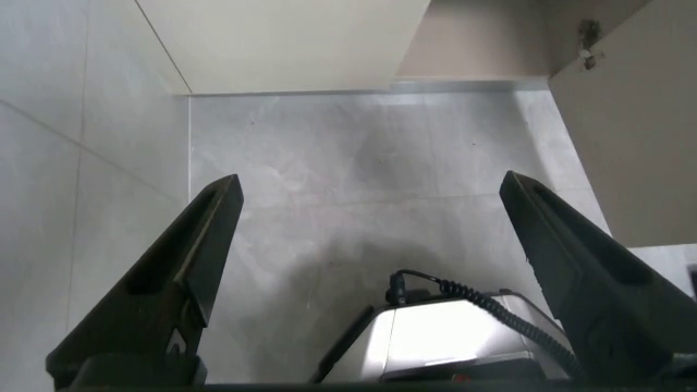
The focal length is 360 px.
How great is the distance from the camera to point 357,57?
59.7 cm

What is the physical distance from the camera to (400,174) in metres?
0.809

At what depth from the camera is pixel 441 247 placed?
79.4 centimetres

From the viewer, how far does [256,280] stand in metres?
0.724

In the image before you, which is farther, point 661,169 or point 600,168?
point 600,168

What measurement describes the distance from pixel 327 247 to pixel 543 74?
0.605 metres

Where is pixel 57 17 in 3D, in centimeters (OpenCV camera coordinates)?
(-26.8, -16.9, 32.8)

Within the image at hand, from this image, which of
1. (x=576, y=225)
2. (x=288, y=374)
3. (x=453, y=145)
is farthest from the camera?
(x=453, y=145)

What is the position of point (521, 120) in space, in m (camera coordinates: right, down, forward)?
(0.439, -0.197, 0.881)

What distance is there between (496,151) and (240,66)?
0.612m

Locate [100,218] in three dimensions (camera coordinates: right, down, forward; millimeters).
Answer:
(-275, 21, 396)

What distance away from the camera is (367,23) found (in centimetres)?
51.7

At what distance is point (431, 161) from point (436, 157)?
1.6 cm

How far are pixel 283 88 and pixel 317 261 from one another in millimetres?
354

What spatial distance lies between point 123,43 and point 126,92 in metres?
0.060

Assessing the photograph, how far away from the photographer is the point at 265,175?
29.91 inches

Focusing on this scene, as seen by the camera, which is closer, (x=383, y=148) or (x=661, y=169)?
(x=661, y=169)

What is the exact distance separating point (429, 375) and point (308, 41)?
52.7 centimetres

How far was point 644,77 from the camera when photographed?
1.984ft

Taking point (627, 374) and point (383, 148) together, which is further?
point (383, 148)

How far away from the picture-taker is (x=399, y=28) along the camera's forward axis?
536 mm

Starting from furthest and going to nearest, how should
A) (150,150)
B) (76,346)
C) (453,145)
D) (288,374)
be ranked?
(453,145) → (288,374) → (150,150) → (76,346)

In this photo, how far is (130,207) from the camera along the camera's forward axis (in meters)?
0.465
